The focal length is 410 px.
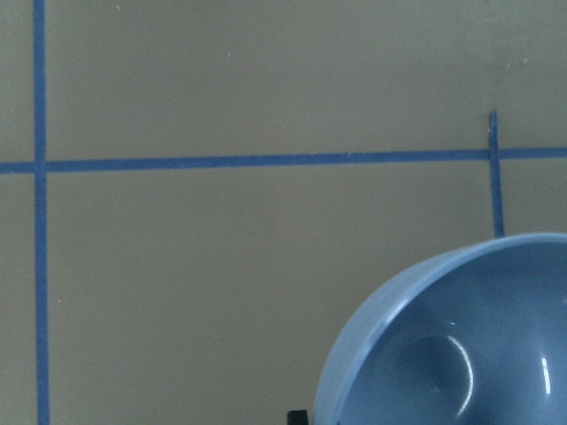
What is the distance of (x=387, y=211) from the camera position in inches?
14.30

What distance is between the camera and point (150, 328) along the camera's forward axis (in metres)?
0.345

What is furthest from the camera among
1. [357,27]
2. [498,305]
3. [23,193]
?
[357,27]

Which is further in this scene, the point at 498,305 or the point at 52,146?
the point at 52,146

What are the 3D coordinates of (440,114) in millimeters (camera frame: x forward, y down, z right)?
(371, -90, 141)

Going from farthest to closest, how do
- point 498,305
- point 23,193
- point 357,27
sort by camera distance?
point 357,27
point 23,193
point 498,305

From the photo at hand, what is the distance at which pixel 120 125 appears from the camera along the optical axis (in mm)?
355

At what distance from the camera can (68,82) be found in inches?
13.98

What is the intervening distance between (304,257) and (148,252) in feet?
0.435

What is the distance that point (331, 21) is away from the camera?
371 mm

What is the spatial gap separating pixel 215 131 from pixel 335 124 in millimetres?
105

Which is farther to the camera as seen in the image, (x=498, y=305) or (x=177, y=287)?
(x=177, y=287)

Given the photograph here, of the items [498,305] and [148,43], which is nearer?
[498,305]

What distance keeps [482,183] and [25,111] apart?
0.404m

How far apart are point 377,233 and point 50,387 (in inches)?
11.93

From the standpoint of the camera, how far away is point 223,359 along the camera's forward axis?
0.347 metres

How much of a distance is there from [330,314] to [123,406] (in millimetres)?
188

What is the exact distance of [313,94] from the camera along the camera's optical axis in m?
0.366

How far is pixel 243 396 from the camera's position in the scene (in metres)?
0.346

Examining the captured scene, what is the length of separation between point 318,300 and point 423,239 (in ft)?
0.353

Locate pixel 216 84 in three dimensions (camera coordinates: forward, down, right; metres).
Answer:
(0.362, -0.115, -0.059)

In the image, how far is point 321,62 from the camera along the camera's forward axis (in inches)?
14.50

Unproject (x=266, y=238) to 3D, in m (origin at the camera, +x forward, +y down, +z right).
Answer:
(0.356, 0.020, -0.015)
